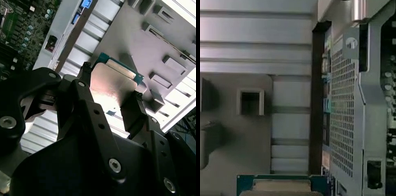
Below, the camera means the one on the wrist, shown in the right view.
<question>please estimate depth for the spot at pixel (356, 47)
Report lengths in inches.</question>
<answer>10 inches</answer>
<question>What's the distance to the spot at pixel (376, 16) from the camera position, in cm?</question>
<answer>24 centimetres</answer>
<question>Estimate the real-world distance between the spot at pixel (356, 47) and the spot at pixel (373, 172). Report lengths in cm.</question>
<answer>9 centimetres</answer>
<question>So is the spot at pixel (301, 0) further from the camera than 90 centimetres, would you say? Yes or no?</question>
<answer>No</answer>
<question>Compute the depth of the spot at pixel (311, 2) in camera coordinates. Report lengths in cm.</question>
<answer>40 centimetres</answer>
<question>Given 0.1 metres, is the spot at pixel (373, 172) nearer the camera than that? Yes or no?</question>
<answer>No</answer>
